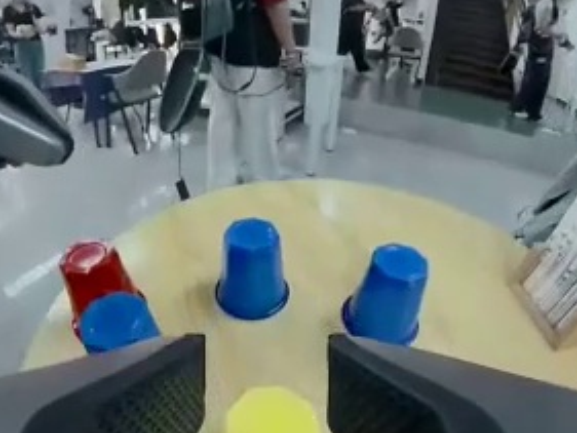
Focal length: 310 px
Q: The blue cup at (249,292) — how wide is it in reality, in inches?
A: 2.1 inches
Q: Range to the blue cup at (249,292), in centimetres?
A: 26.9 centimetres
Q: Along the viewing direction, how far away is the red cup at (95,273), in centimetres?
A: 22.8 centimetres
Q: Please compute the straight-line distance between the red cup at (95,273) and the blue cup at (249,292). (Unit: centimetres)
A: 13.2 centimetres
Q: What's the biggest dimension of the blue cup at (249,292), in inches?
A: 3.7 inches
